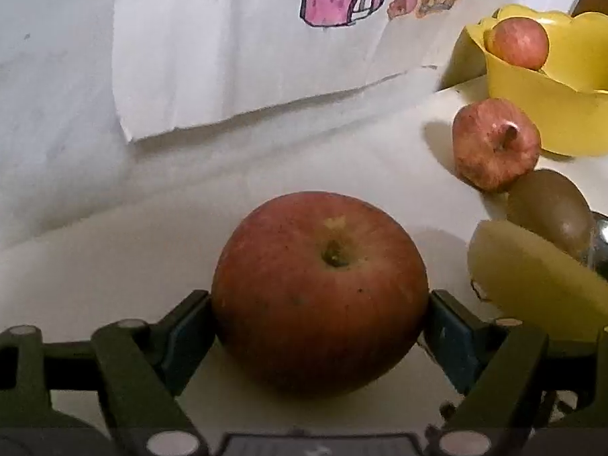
the large red apple at pixel [321, 291] how wide
1) 11.6 centimetres
2) 3.2 centimetres
3) 22.3 centimetres
4) 6.1 centimetres
4) 6.1 centimetres
depth of the brown kiwi at pixel [550, 213]
1) 15.6 centimetres
2) 85.0 centimetres
3) 27.5 centimetres
4) 48.3 centimetres
3) 27.5 centimetres
What is the depth value of the large red apple at pixel [321, 291]?
1) 12.2 centimetres
2) 7.4 centimetres
3) 20.1 centimetres
1) 12.2 centimetres
Can you measure the large red apple at pixel [321, 291] to the brown kiwi at pixel [550, 213]?
1) 20.6 centimetres
2) 5.8 centimetres
3) 11.0 centimetres
1) 20.6 centimetres
Tell me which of the yellow scalloped bowl at pixel [604, 109] and the banana at pixel [543, 284] is more distant from the lens.
1) the banana
2) the yellow scalloped bowl
2) the yellow scalloped bowl
Looking at this photo, what's the depth of the small apple at pixel [519, 40]?
1) 146.4 centimetres
2) 23.6 centimetres
3) 43.4 centimetres
4) 79.7 centimetres
3) 43.4 centimetres
